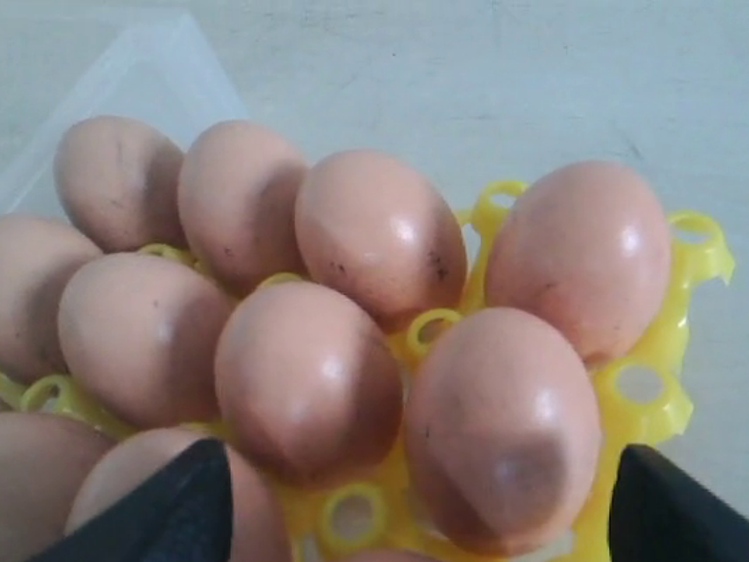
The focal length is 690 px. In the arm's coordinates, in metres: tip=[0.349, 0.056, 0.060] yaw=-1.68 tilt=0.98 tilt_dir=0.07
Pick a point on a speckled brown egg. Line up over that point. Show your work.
Speckled brown egg: pixel (32, 252)
Spot straight below the gripper: (453, 550)
Offset right in the image ≈ -0.113 m
Offset up in the image ≈ 0.082 m
Image right, in the arm's axes = (cos(yaw), sin(yaw)) = (cos(-1.68), sin(-1.68)) = (-0.109, -0.994)
Image up, in the arm's axes = (-sin(yaw), cos(yaw)) = (0.994, -0.109)
Move = offset right × image right + offset up × image up = -0.113 × (-0.109, -0.994) + 0.082 × (0.994, -0.109) = (0.094, 0.103) m
Target = tip + move = (0.349, 0.056) + (0.094, 0.103) = (0.443, 0.159) m
Distance to move = √(0.094² + 0.103²) = 0.139 m
Lined up before moving (within 0.02 m)? 0.139 ≥ 0.02, so no
